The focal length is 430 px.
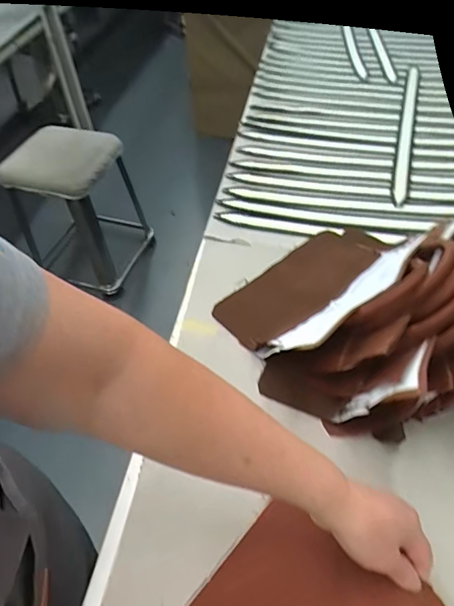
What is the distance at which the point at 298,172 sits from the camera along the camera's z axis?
33.86 inches

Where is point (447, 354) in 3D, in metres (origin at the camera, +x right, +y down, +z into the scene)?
(0.231, 0.054, 0.454)

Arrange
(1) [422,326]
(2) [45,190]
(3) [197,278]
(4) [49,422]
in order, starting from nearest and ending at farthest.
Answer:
(4) [49,422]
(1) [422,326]
(3) [197,278]
(2) [45,190]

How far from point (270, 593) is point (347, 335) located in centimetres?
26.9

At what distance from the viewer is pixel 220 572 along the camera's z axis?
0.413 metres

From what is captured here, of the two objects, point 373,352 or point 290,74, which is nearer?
point 373,352

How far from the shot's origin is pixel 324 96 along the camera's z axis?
114.7 centimetres

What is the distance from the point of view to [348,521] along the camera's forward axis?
34.8cm

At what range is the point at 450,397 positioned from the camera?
44.6 cm

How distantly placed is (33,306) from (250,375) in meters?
0.366

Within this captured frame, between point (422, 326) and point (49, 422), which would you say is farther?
point (422, 326)

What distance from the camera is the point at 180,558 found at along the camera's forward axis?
43.0cm

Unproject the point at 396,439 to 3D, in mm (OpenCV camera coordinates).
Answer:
(186, 149, 476)

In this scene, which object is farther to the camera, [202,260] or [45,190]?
[45,190]

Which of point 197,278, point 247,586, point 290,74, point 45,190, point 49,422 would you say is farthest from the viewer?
point 45,190

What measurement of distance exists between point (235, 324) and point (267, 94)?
69.9 cm

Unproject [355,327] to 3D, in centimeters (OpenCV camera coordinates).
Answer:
(14.6, 2.8, 49.4)

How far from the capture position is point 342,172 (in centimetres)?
84.9

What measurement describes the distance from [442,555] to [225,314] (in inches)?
14.58

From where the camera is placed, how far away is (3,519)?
0.237m

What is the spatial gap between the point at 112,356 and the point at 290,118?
89.6 cm

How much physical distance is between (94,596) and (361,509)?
10.25 inches

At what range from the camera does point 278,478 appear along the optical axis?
0.328 m
